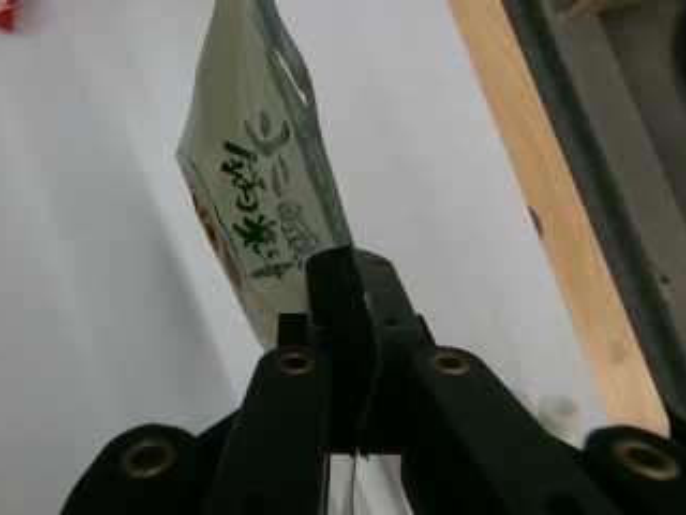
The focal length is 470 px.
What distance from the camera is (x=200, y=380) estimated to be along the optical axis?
12.10 inches

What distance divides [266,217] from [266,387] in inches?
3.27

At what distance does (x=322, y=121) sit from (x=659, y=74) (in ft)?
5.339

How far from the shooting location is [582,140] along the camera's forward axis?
138.4 cm

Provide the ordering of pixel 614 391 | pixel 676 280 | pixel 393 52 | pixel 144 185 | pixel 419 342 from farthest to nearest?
1. pixel 676 280
2. pixel 614 391
3. pixel 393 52
4. pixel 144 185
5. pixel 419 342

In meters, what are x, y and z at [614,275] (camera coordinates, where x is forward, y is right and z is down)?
(1.341, 0.743, 0.050)

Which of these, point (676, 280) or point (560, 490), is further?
point (676, 280)

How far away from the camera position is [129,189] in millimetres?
310

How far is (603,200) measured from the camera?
4.505 ft

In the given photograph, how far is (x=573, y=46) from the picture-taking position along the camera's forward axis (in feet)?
4.721

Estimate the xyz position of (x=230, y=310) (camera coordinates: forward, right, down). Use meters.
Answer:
(0.323, -0.080, 0.037)

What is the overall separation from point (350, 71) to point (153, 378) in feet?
0.940

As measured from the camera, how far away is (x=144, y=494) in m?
0.049

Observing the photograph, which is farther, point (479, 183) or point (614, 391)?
point (614, 391)

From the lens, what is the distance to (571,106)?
54.90 inches

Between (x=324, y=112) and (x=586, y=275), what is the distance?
0.306m

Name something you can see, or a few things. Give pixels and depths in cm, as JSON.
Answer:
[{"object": "pouch", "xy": [266, 202], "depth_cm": 13.4}]

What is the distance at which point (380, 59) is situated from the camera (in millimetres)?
407
